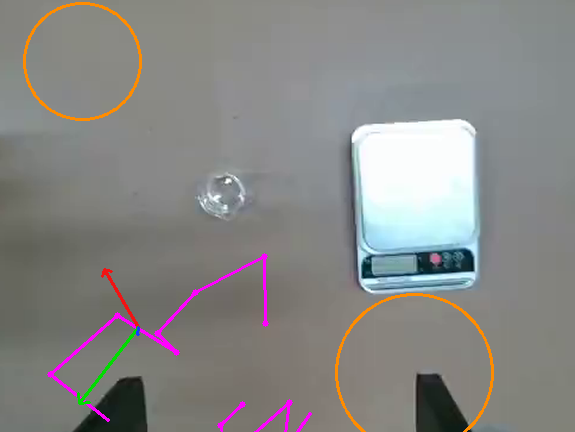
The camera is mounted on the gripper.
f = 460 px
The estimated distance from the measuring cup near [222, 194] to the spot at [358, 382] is 297 millimeters.
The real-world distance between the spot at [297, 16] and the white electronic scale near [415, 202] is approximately 260 millimeters.
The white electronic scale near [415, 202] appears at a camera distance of 530 millimeters.
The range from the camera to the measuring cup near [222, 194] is 572 millimeters.
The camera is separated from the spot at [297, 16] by 543 millimeters.
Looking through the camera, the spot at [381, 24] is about 540 millimeters away.
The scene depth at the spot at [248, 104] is 558 millimeters.
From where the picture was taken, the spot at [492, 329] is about 578 millimeters away.
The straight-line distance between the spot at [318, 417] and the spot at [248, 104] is 409 millimeters.
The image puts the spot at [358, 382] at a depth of 592 millimeters.
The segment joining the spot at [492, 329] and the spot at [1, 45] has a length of 696 millimeters.
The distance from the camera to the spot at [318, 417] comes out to 599 millimeters.
